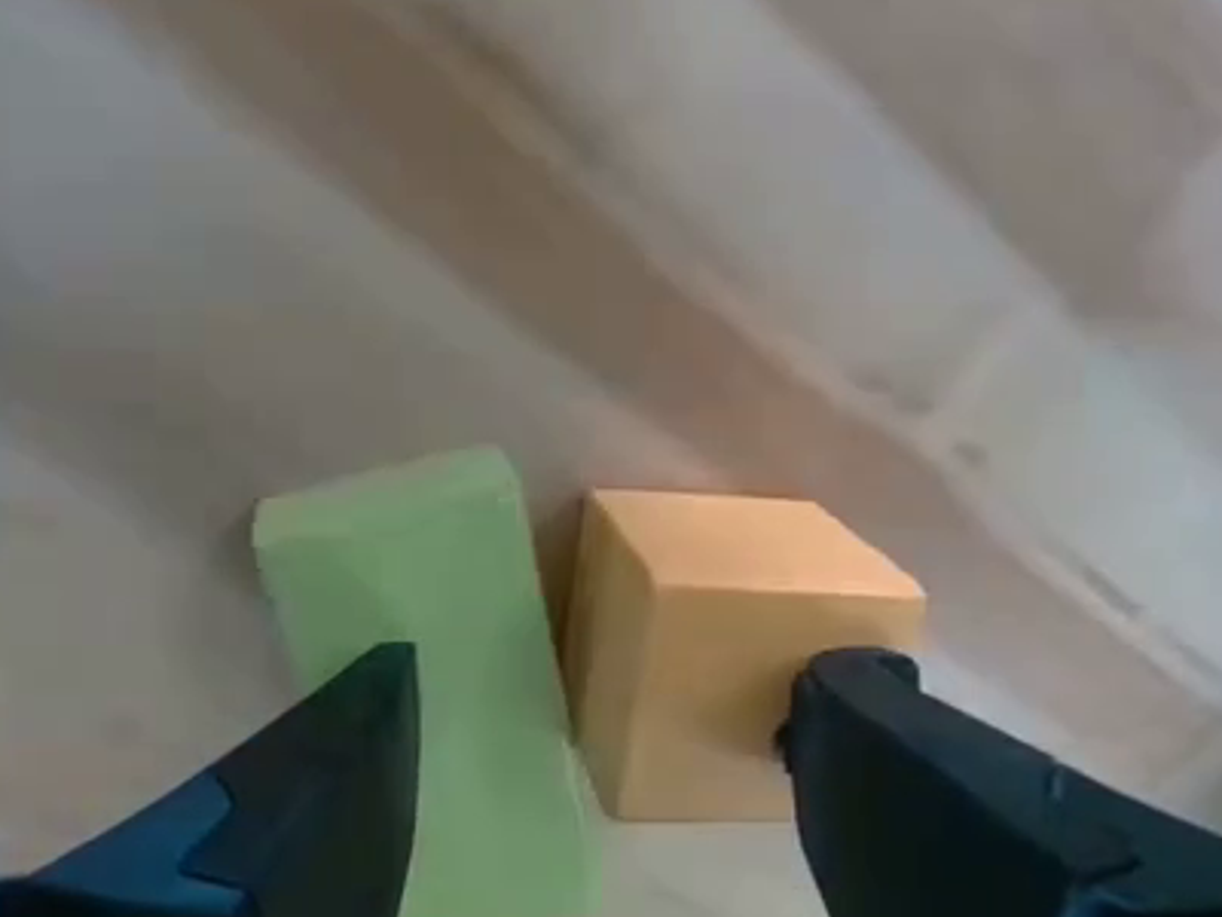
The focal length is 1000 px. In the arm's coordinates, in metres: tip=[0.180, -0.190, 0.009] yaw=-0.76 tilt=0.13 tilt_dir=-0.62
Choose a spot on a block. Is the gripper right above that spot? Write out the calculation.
Block: at (731, 585)
Going straight down, the gripper lands at: (614, 681)
Error right in the picture ≈ 0.010 m
Error up in the picture ≈ 0.014 m
Picture right, in the arm's axes = (cos(yaw), sin(yaw)) = (cos(-0.76), sin(-0.76)) = (0.725, -0.689)
Picture up, in the arm's axes = (-sin(yaw), cos(yaw)) = (0.689, 0.725)
Move = error right · picture right + error up · picture up = 0.010 · (0.725, -0.689) + 0.014 · (0.689, 0.725) = (0.017, 0.003) m
Target = tip + move = (0.180, -0.190) + (0.017, 0.003) = (0.197, -0.187) m
Length of the move = √(0.017² + 0.003²) = 0.017 m
Lined up (within 0.02 m)? 0.017 < 0.02, so yes
